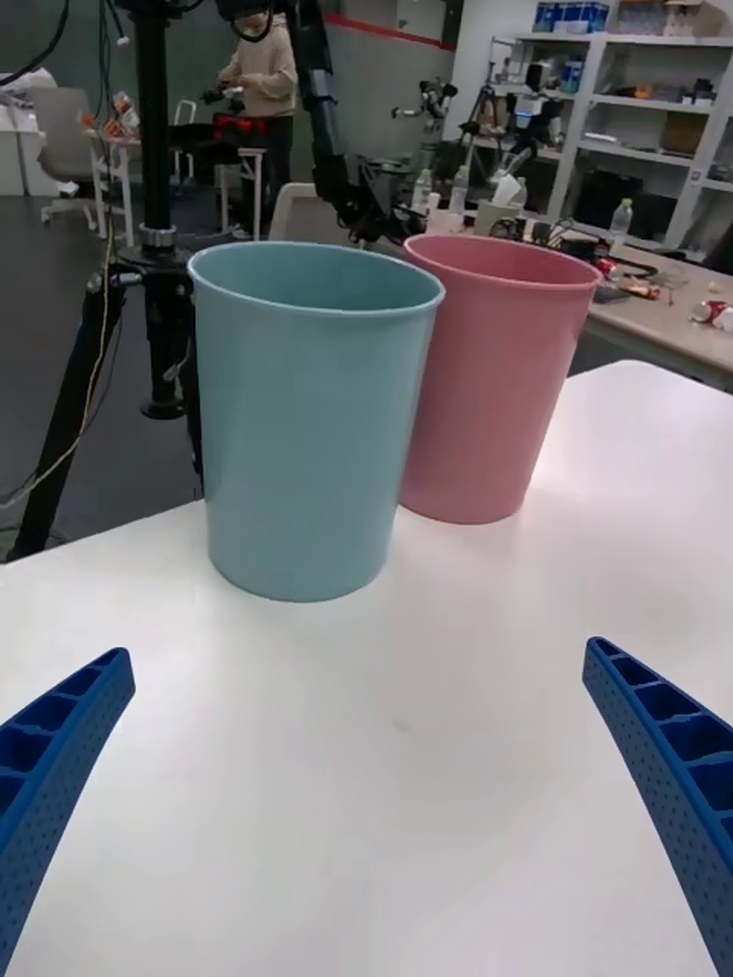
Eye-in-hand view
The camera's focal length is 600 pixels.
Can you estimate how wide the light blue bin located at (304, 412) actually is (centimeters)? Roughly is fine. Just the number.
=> 15
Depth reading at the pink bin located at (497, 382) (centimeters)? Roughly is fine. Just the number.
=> 47
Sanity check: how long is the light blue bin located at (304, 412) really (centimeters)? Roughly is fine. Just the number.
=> 27
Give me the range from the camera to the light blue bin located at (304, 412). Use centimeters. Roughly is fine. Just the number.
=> 35
